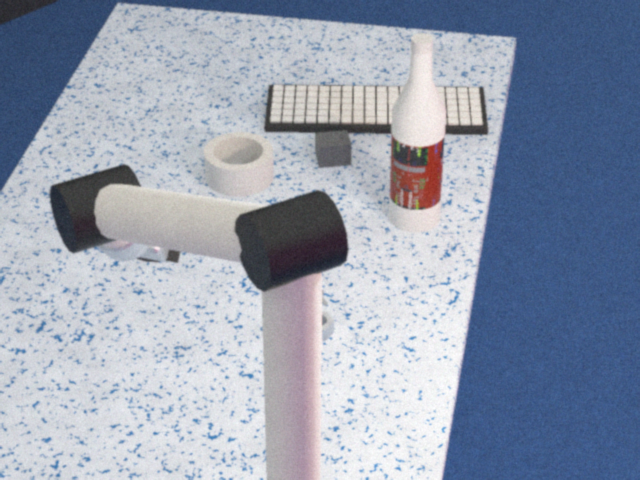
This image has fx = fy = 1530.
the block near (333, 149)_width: 0.06 metres
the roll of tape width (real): 0.10 metres
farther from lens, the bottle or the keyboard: The keyboard
